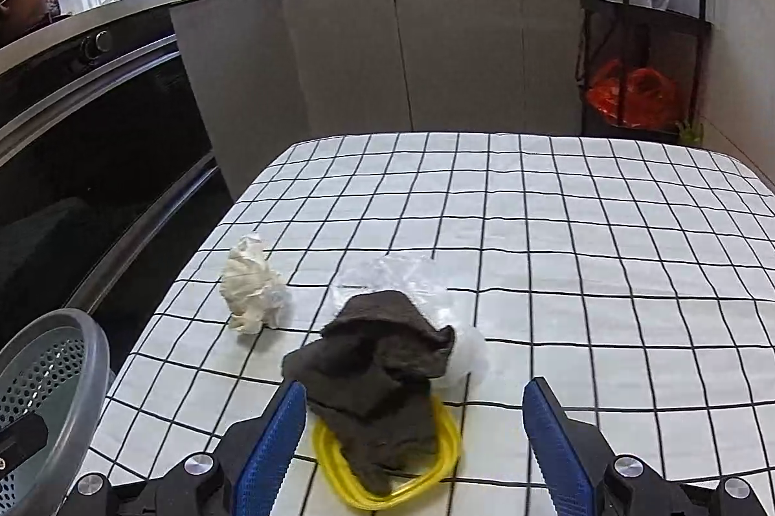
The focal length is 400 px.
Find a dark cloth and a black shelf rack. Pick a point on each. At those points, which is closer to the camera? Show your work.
Dark cloth: at (380, 390), depth ≈ 18.9 cm
Black shelf rack: at (639, 15), depth ≈ 53.1 cm
Depths: 18.9 < 53.1
Closer: dark cloth
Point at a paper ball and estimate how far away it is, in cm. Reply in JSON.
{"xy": [250, 293], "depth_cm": 26.5}
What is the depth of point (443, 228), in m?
0.348
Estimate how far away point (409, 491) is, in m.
0.180
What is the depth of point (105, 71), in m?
0.443
